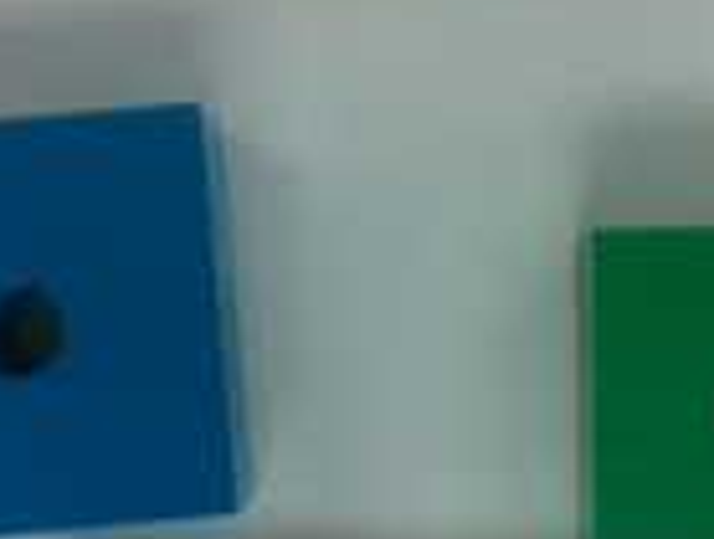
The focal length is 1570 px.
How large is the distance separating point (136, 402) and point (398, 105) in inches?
2.97

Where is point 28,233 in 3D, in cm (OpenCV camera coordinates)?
(-5.5, -0.6, 27.0)

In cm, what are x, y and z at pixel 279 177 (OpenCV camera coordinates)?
(-1.4, -1.7, 29.7)

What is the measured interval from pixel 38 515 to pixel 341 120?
0.297ft

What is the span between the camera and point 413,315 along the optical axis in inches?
11.63

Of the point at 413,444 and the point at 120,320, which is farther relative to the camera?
the point at 413,444

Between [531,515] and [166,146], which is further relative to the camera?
[531,515]

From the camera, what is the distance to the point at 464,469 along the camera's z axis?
0.966 feet

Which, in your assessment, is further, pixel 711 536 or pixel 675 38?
pixel 675 38

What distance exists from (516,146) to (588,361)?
0.156 ft

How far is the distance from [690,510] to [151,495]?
9.1 centimetres

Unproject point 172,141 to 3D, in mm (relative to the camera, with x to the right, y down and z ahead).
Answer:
(-31, -22, 269)

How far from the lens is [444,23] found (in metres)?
0.30

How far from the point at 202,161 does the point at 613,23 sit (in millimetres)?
83

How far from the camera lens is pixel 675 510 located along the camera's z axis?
264 mm

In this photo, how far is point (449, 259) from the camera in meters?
0.29

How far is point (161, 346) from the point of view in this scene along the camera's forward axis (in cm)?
26.8

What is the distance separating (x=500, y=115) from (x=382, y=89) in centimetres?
2.3

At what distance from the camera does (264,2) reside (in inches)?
11.72

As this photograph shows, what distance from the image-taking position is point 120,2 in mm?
299

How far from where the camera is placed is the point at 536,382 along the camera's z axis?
294 millimetres
